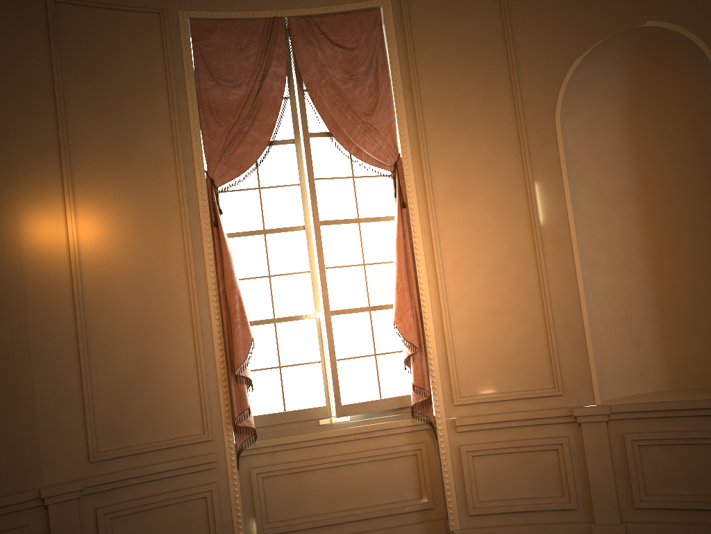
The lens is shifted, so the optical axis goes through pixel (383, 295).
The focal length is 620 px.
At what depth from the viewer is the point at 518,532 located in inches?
154

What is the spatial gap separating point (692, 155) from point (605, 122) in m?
0.60

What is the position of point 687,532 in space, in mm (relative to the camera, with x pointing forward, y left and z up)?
(3581, -1767, -1375)

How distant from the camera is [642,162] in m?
4.13

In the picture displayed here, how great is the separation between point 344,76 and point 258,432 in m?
2.50

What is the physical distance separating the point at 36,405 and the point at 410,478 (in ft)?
7.78

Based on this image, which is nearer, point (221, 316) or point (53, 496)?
point (53, 496)

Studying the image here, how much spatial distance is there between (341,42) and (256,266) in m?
1.64

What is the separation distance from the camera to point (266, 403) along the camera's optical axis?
4205mm

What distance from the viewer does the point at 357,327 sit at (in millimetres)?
4236

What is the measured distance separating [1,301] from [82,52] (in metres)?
1.60

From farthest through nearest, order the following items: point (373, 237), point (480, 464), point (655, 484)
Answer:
point (373, 237) > point (480, 464) > point (655, 484)

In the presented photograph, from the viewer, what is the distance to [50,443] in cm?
345

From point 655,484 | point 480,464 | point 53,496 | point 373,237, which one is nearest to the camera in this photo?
point 53,496

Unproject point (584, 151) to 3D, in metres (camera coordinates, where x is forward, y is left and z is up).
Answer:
(4.13, -1.35, 0.96)

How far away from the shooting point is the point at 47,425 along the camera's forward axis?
346cm

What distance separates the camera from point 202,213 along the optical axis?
3977mm

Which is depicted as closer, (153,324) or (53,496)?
(53,496)

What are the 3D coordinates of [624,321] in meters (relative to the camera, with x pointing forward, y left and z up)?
(4.09, -1.60, -0.17)

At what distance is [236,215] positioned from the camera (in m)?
4.28

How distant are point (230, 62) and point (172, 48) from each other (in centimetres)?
37

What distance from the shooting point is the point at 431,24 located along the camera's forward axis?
418 cm
